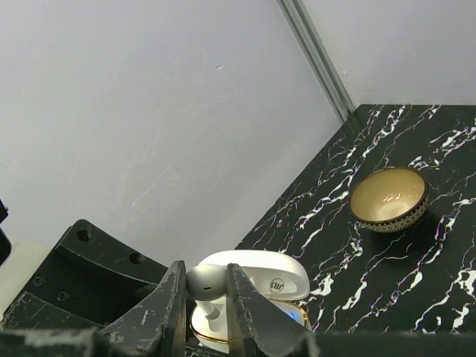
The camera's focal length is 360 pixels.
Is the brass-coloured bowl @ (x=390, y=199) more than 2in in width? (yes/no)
Yes.
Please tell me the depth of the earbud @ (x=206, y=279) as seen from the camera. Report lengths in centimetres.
Close to 13.9cm.
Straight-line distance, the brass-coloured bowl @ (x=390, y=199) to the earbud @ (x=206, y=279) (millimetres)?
507mm or so.
